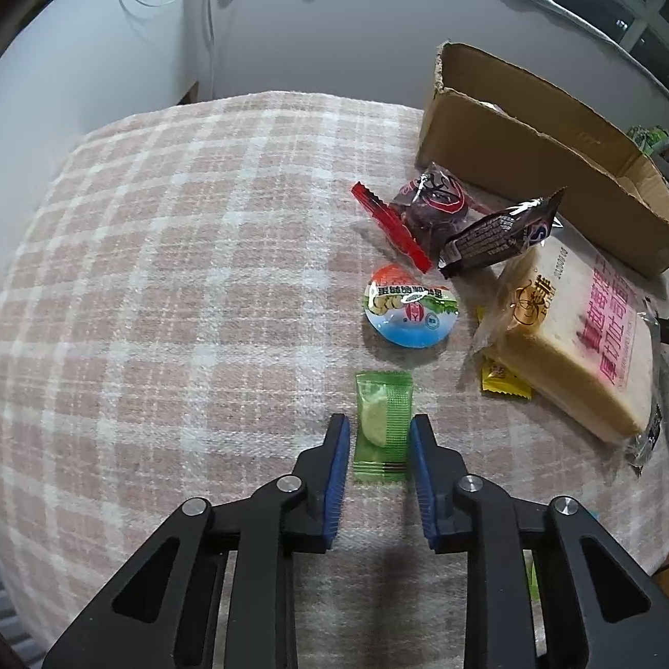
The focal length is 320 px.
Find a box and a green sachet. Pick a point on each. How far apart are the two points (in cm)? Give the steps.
Box: at (544, 142), depth ~ 14.1 cm
Green sachet: at (384, 393), depth ~ 12.7 cm
Offset across the image ~ 16.8 cm
Depth offset = 14.1 - 12.7 = 1.4 cm
Straight-line distance = sqrt(offset across the image**2 + depth offset**2) = sqrt(16.8**2 + 1.4**2) = 16.9 cm
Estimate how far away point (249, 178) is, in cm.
16.2
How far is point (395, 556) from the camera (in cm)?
10.8
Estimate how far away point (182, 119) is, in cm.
17.3
